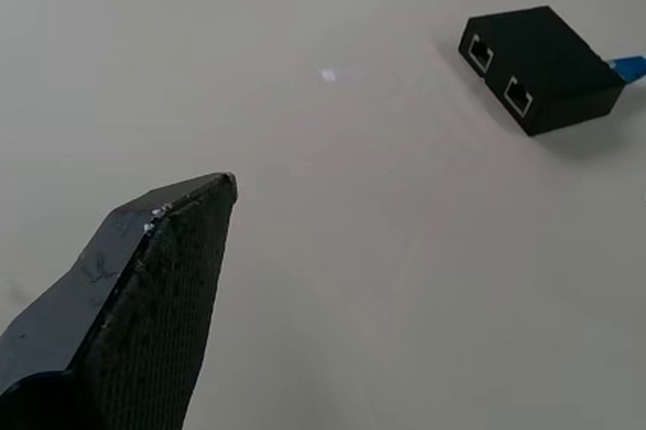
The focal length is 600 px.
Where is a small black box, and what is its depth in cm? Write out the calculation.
Location: (534, 63)
Opposite edges: (484, 16), (588, 119)
Apparent size = sqrt((588 - 484)^2 + (119 - 16)^2) = 146 px
True size ≈ 6.1 cm
Depth = focal length * true size / apparent size = 600 * 6.1 / 146 = 25.1 cm
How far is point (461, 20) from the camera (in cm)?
28.4
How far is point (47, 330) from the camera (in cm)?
5.9
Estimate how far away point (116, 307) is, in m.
0.061
